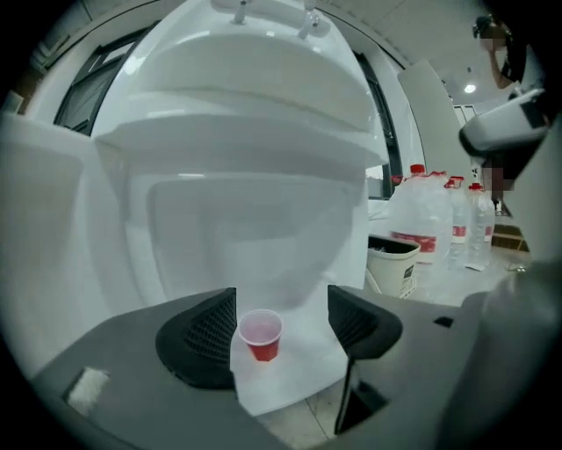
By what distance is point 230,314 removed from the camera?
71mm

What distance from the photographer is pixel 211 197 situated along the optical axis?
0.242 m

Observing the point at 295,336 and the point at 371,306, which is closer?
the point at 371,306

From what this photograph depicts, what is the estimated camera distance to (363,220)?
0.185 meters

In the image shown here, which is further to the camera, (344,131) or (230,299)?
(344,131)

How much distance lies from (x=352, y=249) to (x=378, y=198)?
127.1 cm

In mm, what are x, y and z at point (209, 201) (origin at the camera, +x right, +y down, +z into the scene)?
(-146, -45, 242)

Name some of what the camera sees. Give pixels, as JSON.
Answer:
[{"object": "water dispenser", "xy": [247, 133]}, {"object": "red cup", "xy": [261, 335]}]

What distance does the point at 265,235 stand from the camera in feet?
0.950

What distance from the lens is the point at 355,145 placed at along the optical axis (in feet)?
0.360

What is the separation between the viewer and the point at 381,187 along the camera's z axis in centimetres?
118.3

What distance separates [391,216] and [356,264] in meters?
0.436

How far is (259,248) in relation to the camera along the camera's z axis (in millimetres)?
288

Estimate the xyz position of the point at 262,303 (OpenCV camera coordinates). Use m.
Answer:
(-0.050, 0.196, 0.297)

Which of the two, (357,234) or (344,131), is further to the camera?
(357,234)

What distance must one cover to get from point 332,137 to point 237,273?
294 mm

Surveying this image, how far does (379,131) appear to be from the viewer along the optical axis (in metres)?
0.133
